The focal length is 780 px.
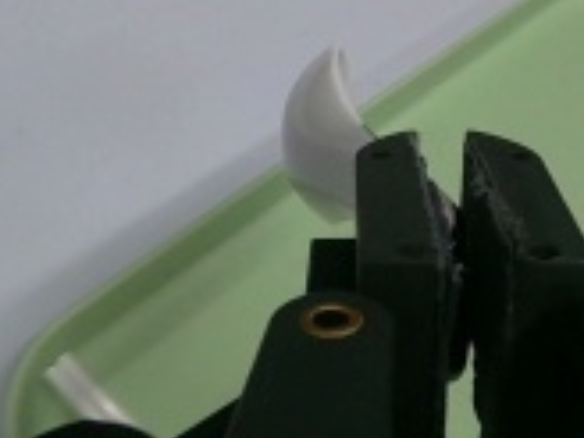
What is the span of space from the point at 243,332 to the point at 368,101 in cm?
10.9

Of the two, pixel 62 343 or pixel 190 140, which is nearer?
pixel 62 343

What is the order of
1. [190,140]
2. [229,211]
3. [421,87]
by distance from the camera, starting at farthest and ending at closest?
1. [421,87]
2. [190,140]
3. [229,211]

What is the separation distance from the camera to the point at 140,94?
0.300m

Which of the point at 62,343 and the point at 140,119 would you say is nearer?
the point at 62,343

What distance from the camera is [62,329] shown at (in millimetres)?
223

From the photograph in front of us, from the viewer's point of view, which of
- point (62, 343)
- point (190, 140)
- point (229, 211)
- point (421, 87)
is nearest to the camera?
point (62, 343)

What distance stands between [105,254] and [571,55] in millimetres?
236

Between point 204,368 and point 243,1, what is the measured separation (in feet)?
0.592

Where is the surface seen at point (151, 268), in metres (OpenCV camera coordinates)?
(-0.041, 0.014, 0.241)

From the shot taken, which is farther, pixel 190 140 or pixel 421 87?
pixel 421 87

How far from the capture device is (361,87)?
322 mm

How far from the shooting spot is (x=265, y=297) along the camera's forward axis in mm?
249

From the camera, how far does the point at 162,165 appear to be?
280 millimetres

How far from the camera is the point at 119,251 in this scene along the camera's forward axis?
0.256 m

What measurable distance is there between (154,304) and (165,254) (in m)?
0.015

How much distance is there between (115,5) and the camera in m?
0.330

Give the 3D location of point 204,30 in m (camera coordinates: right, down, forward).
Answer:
(-0.036, -0.081, 0.329)

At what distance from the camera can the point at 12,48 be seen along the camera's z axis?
0.304 metres

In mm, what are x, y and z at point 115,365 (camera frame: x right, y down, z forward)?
(-49, 40, 229)

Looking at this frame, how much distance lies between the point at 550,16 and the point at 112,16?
21.1 centimetres

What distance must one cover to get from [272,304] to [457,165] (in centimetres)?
9.9

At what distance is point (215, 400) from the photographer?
22.7 cm
